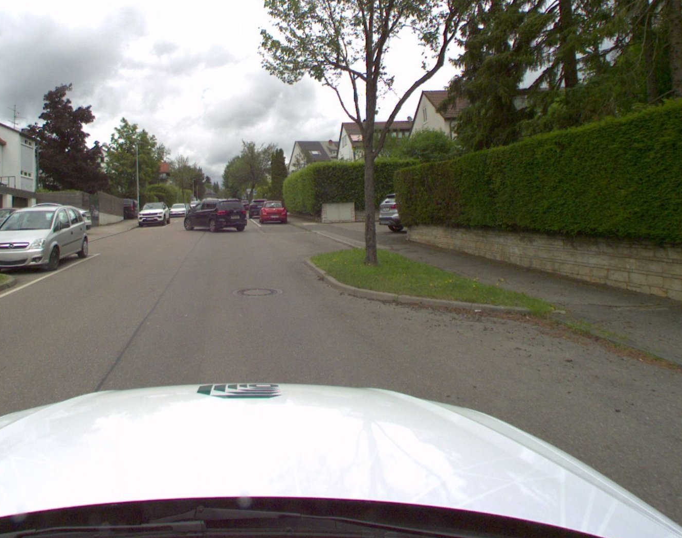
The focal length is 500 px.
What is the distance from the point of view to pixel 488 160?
1087cm

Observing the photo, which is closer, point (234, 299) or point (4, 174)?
point (234, 299)

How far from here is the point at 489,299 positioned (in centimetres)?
747

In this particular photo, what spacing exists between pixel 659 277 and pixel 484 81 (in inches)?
244

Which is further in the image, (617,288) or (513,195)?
(513,195)

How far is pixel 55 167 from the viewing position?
4043 cm

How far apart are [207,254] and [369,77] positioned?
6803mm

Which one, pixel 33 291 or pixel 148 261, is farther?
pixel 148 261

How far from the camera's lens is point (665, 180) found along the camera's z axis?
7.12 metres

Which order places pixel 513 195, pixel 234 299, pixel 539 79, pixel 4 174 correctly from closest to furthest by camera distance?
pixel 234 299 < pixel 513 195 < pixel 539 79 < pixel 4 174

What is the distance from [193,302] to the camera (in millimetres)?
7452

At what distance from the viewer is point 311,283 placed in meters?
9.12

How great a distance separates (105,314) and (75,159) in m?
42.7

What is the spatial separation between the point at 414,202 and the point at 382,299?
816 cm

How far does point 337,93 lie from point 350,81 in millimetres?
394

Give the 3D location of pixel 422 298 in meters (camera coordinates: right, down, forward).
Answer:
(1.07, 0.38, 7.63)

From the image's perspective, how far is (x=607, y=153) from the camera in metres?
7.90

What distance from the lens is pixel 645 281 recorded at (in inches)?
324

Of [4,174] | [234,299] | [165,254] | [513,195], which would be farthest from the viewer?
[4,174]

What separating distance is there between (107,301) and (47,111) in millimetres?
43951

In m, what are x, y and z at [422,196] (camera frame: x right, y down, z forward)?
(2.18, -2.07, 14.76)

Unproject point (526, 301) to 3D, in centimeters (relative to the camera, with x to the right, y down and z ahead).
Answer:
(229, 36, 728)

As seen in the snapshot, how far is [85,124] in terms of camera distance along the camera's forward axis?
4562 centimetres
